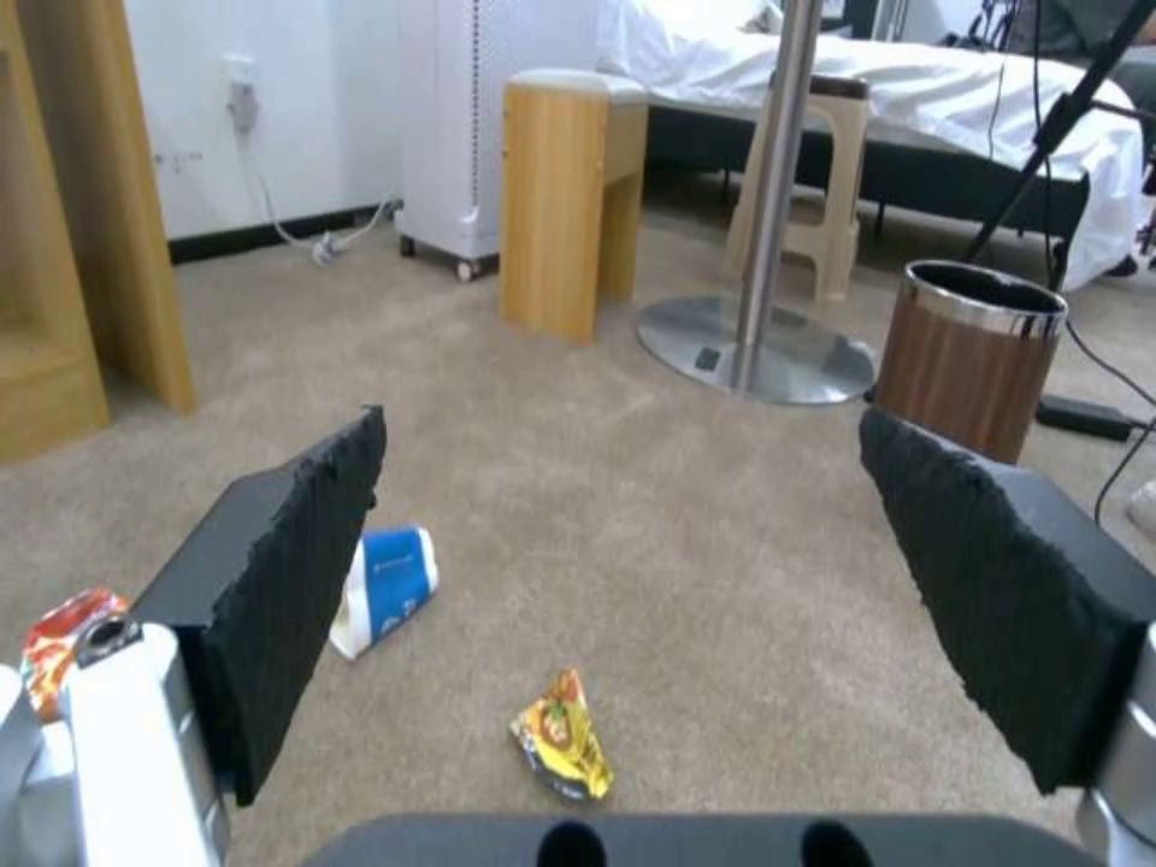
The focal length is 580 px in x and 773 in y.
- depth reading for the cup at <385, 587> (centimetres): 62
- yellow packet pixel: <561, 738>
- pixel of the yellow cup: No yellow cup in this image
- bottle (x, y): Not visible
